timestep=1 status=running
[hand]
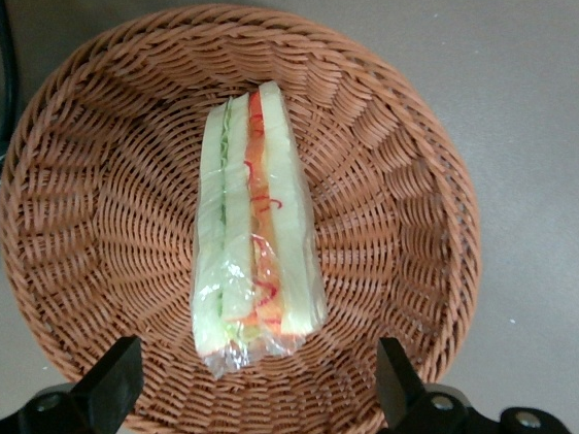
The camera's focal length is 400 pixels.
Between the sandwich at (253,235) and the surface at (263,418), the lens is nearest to the sandwich at (253,235).
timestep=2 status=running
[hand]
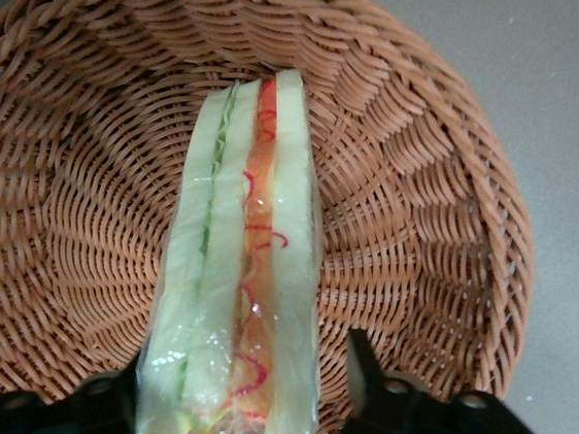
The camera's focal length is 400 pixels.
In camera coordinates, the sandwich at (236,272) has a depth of 12.7 centimetres.
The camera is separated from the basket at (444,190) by 17.3 centimetres.
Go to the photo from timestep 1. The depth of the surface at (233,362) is 16.2 centimetres.
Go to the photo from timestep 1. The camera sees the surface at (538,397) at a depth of 29.9 centimetres.
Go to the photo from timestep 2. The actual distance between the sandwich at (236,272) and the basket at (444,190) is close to 10.0 centimetres.
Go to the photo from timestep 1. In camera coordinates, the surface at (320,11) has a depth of 24.1 centimetres.
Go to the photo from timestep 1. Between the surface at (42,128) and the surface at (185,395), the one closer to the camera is the surface at (42,128).
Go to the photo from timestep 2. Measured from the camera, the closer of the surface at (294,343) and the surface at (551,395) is the surface at (294,343).
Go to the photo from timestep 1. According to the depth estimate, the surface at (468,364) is 29.7 centimetres from the camera.
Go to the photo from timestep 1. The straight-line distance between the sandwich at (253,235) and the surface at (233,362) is 5.3 centimetres.
